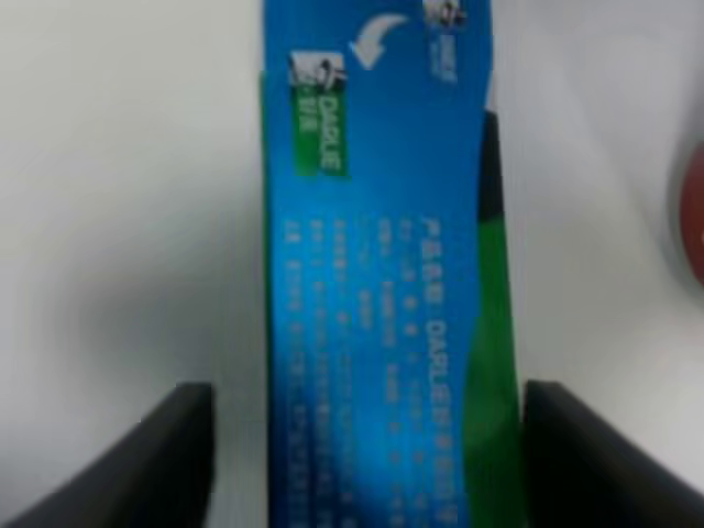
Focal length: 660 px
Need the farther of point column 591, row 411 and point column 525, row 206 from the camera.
point column 525, row 206
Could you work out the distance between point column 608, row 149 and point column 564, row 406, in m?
0.082
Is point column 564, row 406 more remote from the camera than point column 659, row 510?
Yes.
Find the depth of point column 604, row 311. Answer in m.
0.160
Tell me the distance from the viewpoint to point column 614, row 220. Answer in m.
0.162
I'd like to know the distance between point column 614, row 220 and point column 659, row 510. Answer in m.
0.096
